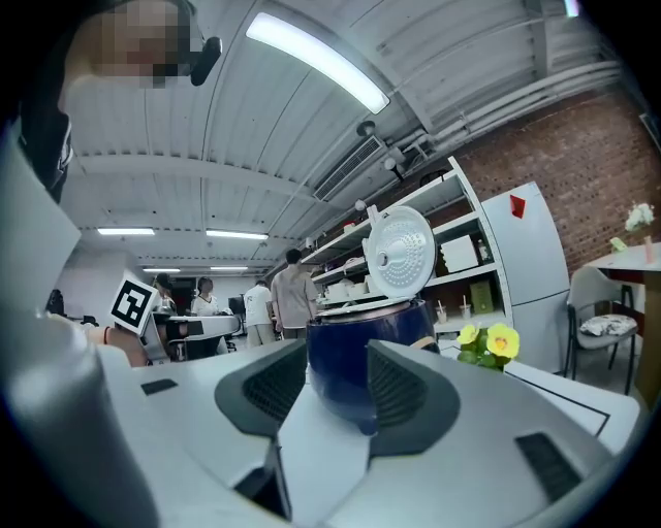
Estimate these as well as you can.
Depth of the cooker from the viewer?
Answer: approx. 0.21 m
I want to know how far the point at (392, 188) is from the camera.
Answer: approx. 2.14 m
